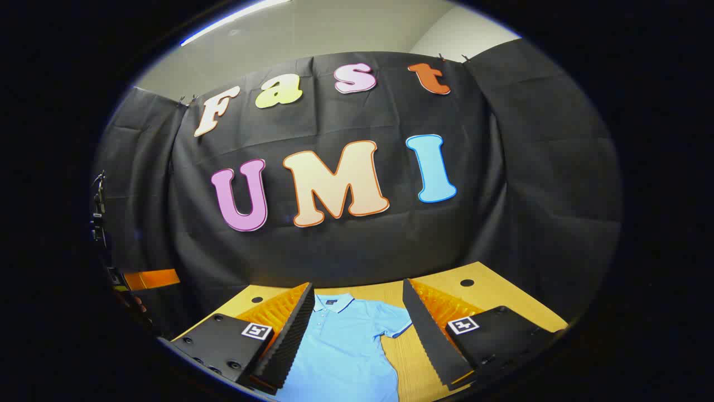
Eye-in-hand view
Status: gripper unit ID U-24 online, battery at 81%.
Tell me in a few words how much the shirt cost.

Can't tell from the photo

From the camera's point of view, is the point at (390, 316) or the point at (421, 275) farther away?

The point at (421, 275)

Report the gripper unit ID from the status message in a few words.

U-24

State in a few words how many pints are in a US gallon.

8 pints

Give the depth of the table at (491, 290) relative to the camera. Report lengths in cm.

41.5 cm

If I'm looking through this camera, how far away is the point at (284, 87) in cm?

62.4 cm

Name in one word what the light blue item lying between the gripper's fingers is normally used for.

Wearing

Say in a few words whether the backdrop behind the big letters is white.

No, it's black

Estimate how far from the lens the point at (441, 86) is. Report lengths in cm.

67.0 cm

